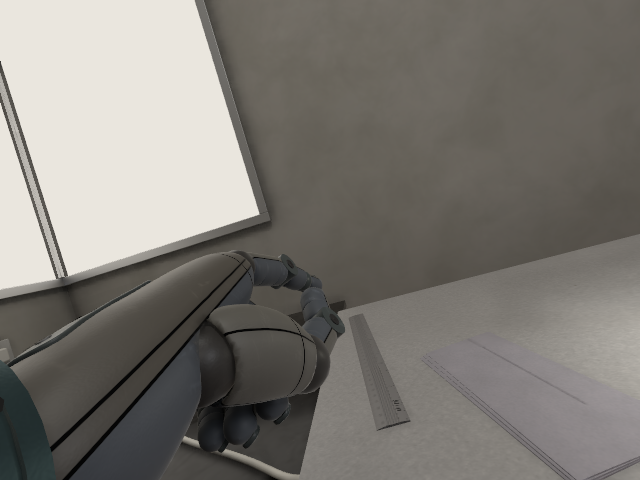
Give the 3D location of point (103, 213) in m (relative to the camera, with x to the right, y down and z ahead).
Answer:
(-0.769, -0.094, 1.004)

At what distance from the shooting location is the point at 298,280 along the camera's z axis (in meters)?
0.177

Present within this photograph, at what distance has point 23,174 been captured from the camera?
3.318 feet

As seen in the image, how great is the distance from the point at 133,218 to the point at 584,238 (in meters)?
1.422

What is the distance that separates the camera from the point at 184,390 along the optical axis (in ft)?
0.202

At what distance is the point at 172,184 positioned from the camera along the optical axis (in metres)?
0.962

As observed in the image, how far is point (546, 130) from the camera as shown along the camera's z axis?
804 millimetres

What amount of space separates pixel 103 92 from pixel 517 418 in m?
1.342

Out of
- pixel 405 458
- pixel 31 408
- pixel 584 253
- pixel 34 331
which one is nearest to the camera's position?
pixel 31 408

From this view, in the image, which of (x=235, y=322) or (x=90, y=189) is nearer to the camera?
(x=235, y=322)

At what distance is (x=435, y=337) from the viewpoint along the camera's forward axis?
1.192ft

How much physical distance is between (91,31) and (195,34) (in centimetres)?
38.5

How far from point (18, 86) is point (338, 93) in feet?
3.808

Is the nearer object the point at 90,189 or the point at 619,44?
the point at 619,44

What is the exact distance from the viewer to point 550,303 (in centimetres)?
36.2

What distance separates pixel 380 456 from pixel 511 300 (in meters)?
0.312

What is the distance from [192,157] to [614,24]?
127.8 centimetres

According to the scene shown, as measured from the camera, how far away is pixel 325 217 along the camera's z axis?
90.4 cm

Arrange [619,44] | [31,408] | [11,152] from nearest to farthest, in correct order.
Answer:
[31,408]
[619,44]
[11,152]

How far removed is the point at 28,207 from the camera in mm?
998

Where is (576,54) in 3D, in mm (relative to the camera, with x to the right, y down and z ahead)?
(711, -514, 783)

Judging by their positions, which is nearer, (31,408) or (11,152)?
(31,408)

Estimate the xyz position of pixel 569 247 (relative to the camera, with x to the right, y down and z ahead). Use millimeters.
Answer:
(718, 22, 813)
